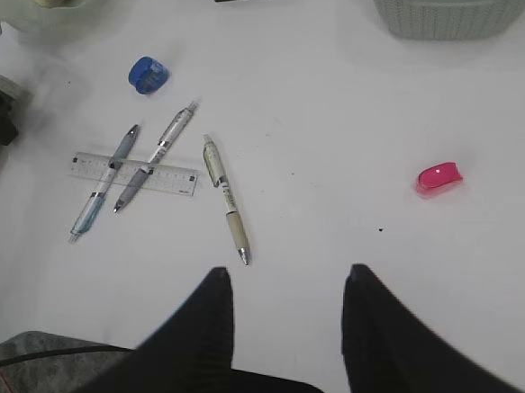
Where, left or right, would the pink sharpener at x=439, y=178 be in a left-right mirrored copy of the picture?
Left.
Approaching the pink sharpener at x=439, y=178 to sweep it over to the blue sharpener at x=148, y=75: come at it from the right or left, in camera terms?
Right.
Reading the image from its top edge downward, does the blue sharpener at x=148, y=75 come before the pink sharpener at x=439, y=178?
Yes.
